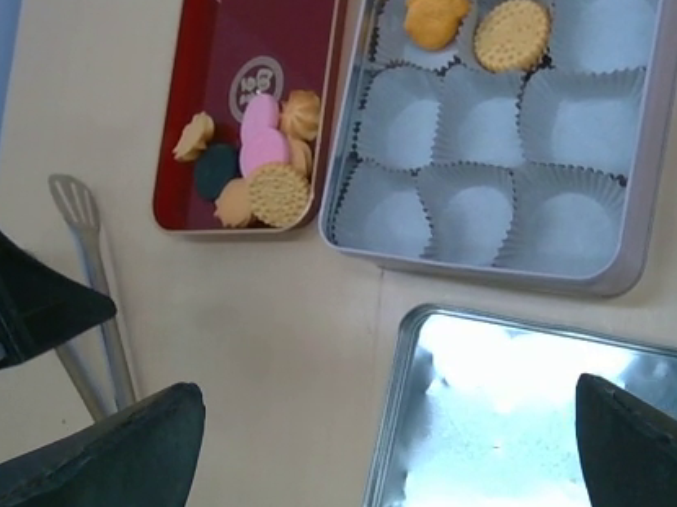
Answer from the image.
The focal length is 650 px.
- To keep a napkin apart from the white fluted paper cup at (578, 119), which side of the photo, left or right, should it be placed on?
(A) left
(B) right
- A
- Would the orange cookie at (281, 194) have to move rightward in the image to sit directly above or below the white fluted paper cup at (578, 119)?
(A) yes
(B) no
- A
